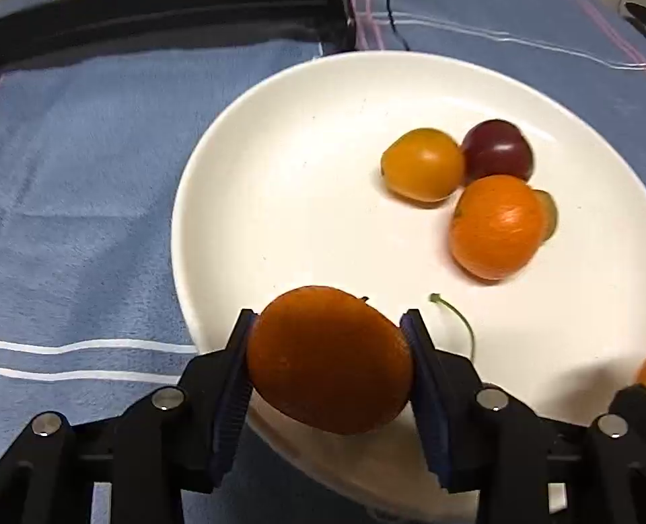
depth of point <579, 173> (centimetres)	21.6
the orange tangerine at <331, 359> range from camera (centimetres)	9.3
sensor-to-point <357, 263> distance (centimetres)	18.6
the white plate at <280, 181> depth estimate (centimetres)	20.1
